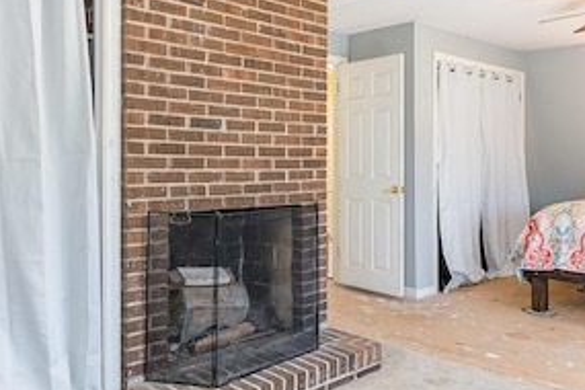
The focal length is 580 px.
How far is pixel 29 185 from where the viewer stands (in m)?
2.43

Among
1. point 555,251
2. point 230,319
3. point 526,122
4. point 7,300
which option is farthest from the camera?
point 526,122

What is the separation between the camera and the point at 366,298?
4718mm

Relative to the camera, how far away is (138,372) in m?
2.69

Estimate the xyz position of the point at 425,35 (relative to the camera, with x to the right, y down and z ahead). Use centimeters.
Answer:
(114, -134, 471)

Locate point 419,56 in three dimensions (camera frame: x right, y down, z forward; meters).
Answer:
(1.07, -1.15, 4.65)

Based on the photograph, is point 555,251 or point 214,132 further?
point 555,251

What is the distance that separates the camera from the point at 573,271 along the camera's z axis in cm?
385

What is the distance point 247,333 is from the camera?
9.61 feet

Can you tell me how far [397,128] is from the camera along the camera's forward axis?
15.4 ft

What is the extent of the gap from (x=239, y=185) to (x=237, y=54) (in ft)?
2.20

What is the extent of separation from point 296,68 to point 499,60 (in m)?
3.16

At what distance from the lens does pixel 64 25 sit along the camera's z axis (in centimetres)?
251

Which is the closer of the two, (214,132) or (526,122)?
(214,132)

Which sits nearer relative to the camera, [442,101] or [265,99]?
[265,99]

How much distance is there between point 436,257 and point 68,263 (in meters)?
3.17

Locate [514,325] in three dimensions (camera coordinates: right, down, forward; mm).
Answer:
(1542, 898, 3843)

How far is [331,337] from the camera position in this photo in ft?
10.4

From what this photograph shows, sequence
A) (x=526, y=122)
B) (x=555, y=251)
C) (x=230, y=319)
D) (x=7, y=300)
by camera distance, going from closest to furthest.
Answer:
(x=7, y=300)
(x=230, y=319)
(x=555, y=251)
(x=526, y=122)

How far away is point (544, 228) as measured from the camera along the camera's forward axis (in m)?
4.02

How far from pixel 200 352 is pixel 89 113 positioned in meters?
1.17

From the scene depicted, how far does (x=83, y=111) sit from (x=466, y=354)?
2.42 metres

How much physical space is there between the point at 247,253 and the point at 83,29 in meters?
1.24
